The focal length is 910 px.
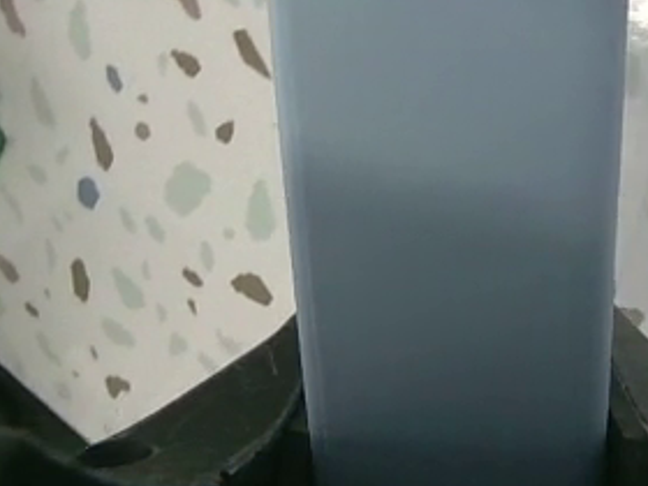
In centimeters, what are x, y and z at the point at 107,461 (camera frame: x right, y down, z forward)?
(-1.6, 1.7, 7.5)

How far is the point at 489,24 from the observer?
0.211ft

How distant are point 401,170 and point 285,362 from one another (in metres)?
0.040

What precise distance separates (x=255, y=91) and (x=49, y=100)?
117mm

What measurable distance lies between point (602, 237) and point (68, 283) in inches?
13.84

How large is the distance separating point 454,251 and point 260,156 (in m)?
0.214

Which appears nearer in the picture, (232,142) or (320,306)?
(320,306)

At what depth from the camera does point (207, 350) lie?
0.344m

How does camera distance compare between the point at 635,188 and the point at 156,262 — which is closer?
the point at 635,188

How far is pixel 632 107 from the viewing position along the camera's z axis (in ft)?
0.621

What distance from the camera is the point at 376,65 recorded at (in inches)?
2.61

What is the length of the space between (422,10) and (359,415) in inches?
1.39

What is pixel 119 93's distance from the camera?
32.3cm

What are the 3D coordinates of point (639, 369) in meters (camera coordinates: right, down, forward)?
(0.035, 0.014, 0.098)

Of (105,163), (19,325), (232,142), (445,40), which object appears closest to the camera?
(445,40)

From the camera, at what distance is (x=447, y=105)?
6.7 centimetres

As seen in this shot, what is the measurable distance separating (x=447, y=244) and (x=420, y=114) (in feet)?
0.036

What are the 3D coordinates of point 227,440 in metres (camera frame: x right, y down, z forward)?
(-0.008, 0.017, 0.083)

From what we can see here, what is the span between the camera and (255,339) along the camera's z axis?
0.320 meters

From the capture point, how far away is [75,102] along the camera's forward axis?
0.346 m

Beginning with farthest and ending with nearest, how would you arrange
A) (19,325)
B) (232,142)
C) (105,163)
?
1. (19,325)
2. (105,163)
3. (232,142)

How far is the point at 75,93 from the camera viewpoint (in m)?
0.343

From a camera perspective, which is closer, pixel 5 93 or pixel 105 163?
pixel 105 163
